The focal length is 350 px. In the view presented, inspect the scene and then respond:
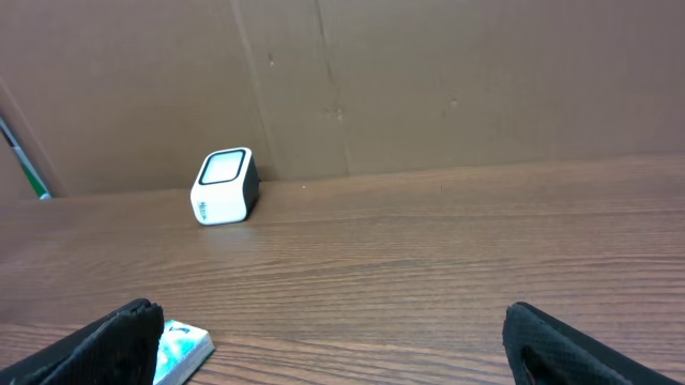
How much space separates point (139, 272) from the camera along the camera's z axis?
48.4cm

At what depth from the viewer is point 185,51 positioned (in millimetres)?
631

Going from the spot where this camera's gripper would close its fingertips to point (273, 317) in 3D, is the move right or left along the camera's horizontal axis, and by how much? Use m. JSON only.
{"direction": "left", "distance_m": 0.068}

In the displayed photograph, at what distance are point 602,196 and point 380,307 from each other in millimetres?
341

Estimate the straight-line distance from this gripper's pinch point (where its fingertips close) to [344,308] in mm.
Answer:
272

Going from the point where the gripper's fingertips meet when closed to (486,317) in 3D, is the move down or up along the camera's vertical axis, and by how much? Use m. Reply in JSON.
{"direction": "down", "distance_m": 0.079}

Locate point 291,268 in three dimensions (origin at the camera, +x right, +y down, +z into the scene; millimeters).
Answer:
(-59, 97, 430)

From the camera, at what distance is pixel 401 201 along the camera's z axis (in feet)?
1.76

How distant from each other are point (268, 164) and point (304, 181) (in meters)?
0.09

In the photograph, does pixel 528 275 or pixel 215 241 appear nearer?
pixel 528 275

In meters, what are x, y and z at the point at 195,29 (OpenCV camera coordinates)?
(-0.254, -0.285, 0.607)

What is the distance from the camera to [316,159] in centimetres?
67.2

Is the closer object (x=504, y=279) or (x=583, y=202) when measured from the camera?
(x=504, y=279)

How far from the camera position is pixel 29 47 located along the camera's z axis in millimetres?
709

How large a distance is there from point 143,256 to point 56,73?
0.50 metres

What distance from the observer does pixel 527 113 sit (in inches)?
21.68

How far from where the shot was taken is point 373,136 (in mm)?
625

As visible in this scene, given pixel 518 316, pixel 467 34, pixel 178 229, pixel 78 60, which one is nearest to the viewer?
pixel 518 316

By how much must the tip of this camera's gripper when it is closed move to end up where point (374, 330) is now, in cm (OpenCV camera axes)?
(3.2, 9.5, 22.5)

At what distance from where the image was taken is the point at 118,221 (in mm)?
657

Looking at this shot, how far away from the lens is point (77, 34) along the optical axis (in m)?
0.67

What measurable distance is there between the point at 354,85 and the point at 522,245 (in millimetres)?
362

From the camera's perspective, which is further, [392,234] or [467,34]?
[467,34]

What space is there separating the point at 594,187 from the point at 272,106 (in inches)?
20.73

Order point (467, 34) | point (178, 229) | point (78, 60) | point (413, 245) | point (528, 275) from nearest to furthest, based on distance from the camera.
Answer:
point (528, 275) < point (413, 245) < point (467, 34) < point (178, 229) < point (78, 60)

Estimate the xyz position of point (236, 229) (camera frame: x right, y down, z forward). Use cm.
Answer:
(-16.3, 6.1, 54.7)

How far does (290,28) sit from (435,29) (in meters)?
0.23
